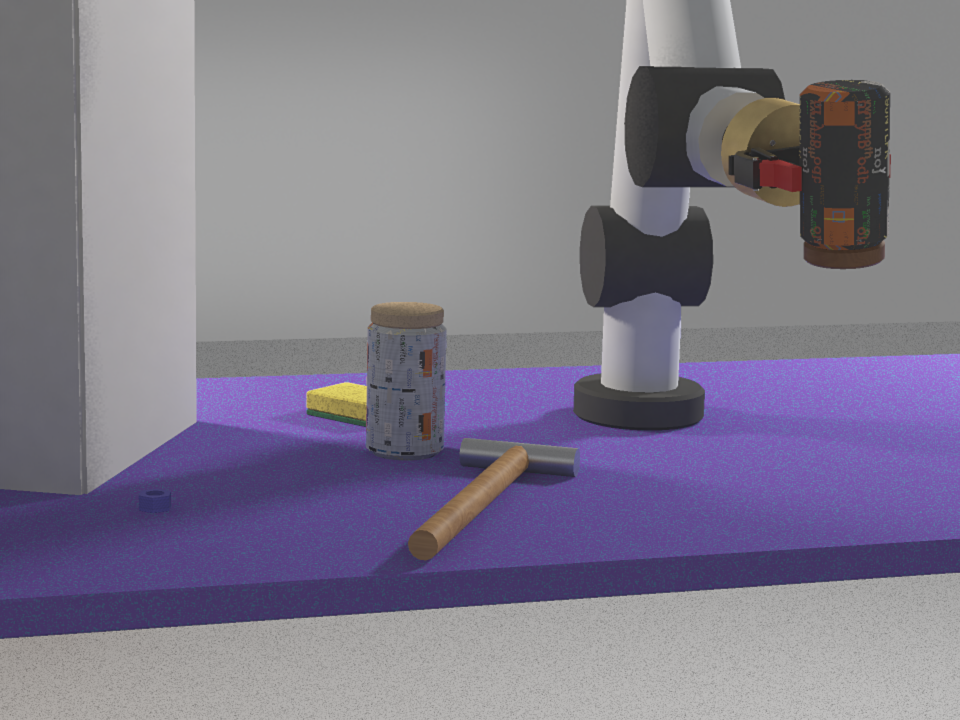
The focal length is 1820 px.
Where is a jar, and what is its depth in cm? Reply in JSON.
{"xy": [844, 173], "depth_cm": 136.3}
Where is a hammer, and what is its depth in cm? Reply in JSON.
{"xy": [488, 485], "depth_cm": 157.5}
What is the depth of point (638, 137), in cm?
160.4
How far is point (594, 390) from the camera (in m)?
1.908
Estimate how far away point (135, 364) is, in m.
1.695
